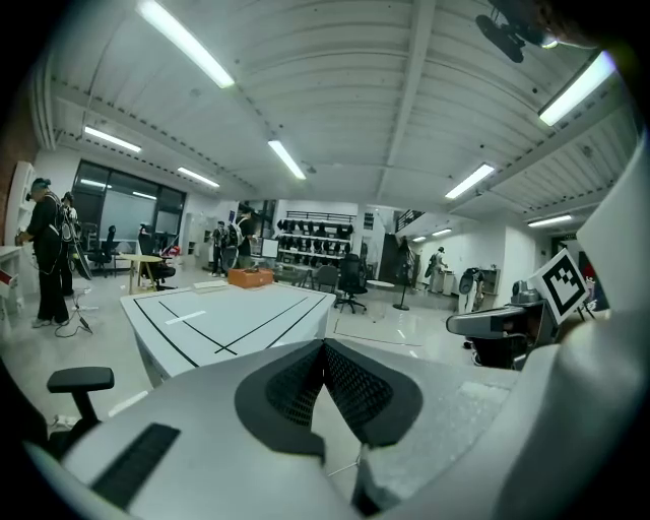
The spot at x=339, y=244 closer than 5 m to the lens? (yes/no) Yes.
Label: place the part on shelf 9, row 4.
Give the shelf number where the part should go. Shelf 9
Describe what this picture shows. A wide-angle view from a gripper shows a bright workshop or lab with a table marked with dark lines, office chairs, shelves of dark items and several people standing in the background.
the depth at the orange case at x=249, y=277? 0.79 m.
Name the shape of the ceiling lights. Long, thin rectangles
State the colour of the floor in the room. The floor is a pale whitish grey.
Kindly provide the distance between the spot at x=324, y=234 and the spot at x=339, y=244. 0.47 m.
